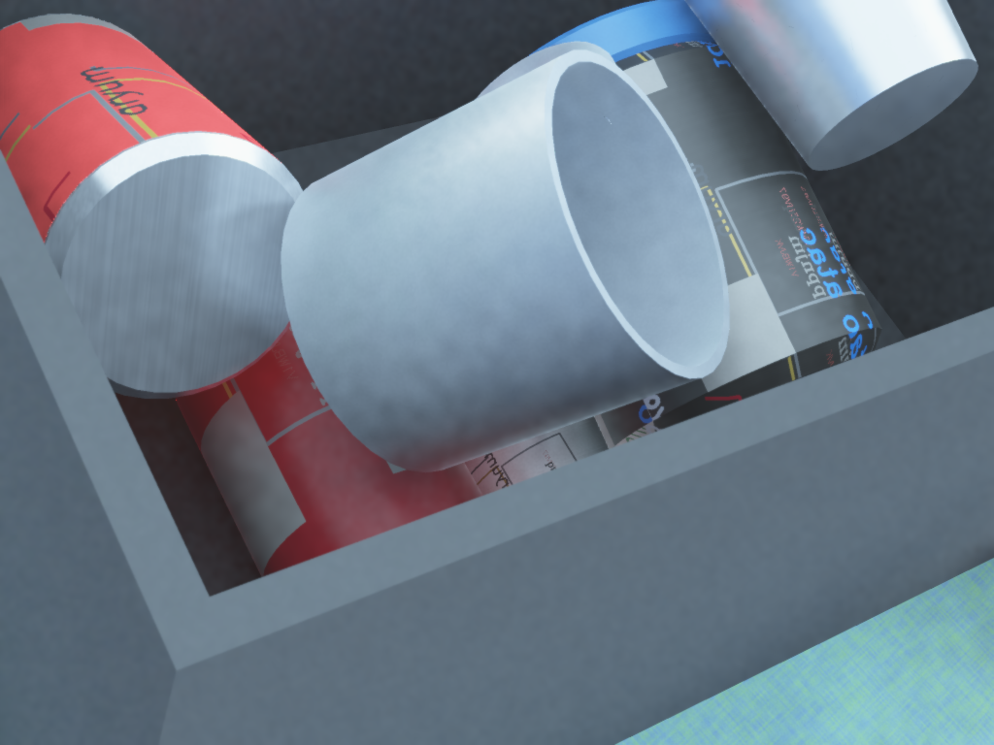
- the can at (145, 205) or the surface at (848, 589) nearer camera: The can at (145, 205)
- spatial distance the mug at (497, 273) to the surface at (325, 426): 4.0 inches
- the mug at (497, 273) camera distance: 12.6 inches
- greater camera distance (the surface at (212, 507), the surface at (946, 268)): The surface at (946, 268)
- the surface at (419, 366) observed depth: 13.3 inches
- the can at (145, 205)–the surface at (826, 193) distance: 13.2 inches
